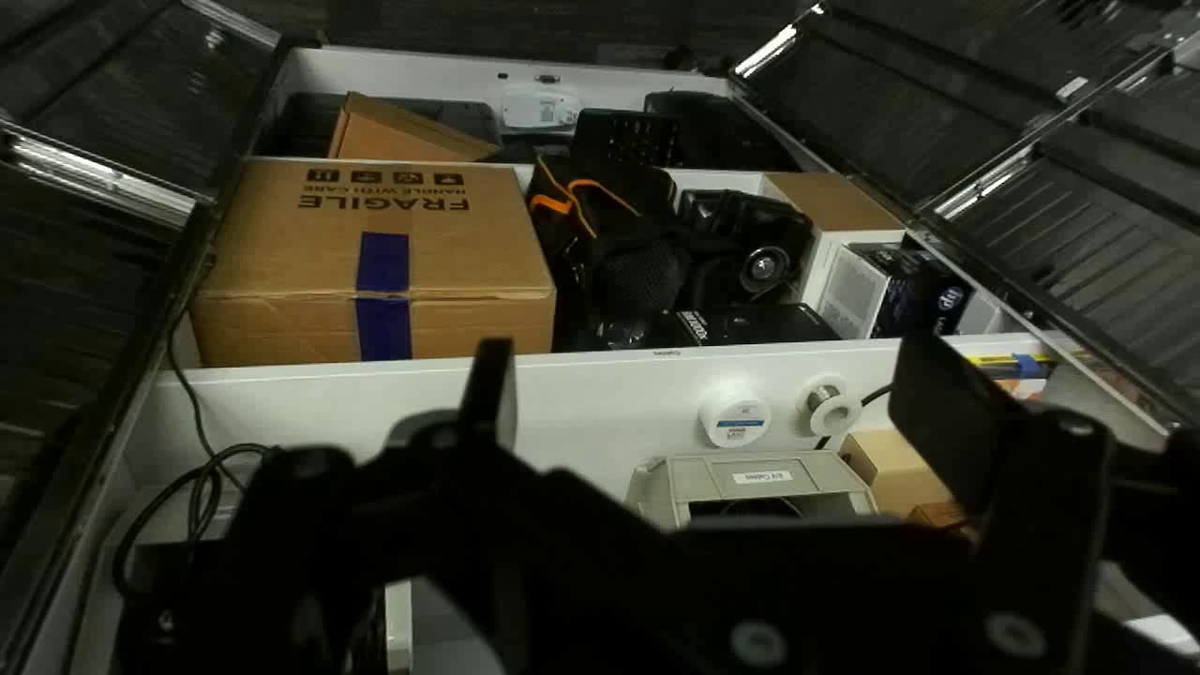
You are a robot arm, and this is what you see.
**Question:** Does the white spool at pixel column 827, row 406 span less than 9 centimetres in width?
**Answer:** Yep.

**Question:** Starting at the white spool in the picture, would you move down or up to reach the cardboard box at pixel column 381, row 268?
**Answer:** Up.

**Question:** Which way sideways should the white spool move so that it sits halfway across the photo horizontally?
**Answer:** Left.

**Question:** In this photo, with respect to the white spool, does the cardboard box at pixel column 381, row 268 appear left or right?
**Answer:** Left.

